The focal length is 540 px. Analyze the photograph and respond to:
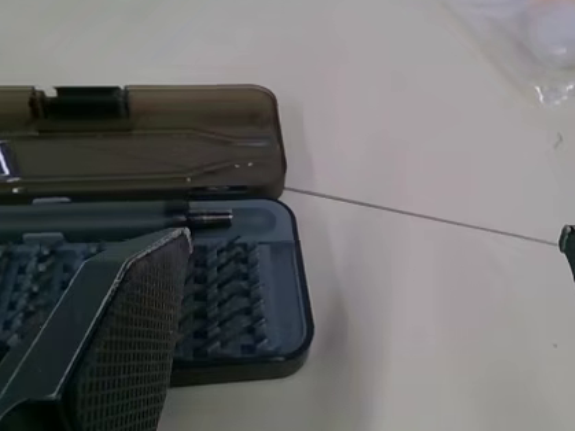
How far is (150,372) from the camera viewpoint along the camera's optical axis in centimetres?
7.9

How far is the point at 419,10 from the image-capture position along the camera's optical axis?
1.332 ft

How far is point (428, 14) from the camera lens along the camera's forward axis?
40.3 centimetres

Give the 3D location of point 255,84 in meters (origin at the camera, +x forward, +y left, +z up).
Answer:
(0.318, 0.018, 0.077)

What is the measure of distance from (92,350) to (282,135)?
23.4cm

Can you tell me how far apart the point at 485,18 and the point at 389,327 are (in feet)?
0.951

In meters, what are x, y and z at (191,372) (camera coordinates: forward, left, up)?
(0.183, 0.032, -0.053)

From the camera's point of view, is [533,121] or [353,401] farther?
[533,121]

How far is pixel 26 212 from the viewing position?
0.712 ft

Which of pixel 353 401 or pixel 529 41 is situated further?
pixel 529 41

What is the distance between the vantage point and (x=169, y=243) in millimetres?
92

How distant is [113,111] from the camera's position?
0.898ft

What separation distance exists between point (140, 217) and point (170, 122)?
3.02 inches

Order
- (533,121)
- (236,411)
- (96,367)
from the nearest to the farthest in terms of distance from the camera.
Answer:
(96,367)
(236,411)
(533,121)

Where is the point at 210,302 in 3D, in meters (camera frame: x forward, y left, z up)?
(0.193, 0.027, -0.031)

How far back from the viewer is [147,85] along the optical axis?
0.939ft

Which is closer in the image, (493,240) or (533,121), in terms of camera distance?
(493,240)

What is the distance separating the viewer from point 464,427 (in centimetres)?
18.1

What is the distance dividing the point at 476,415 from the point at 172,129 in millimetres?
190

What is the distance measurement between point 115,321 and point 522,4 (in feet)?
1.443

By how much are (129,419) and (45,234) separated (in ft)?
0.513

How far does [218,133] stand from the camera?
275 mm

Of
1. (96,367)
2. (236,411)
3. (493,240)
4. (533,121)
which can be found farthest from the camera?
(533,121)
